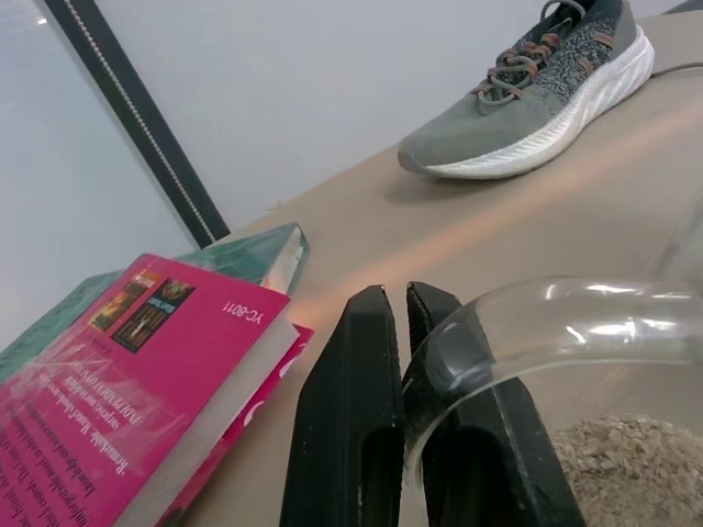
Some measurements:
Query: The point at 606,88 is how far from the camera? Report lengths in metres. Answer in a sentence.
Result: Along the camera's viewing axis, the point at 606,88 is 0.369 metres out.
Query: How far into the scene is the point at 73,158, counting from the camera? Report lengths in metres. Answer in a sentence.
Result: The distance between the camera and the point at 73,158 comes out to 0.580 metres.
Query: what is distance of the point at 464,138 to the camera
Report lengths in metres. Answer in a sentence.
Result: The point at 464,138 lies at roughly 0.345 metres from the camera.
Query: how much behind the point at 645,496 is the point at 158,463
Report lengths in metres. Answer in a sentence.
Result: The camera's distance to the point at 158,463 is greater than its distance to the point at 645,496 by 0.051 metres.
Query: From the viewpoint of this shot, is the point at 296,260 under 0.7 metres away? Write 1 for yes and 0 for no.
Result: 1
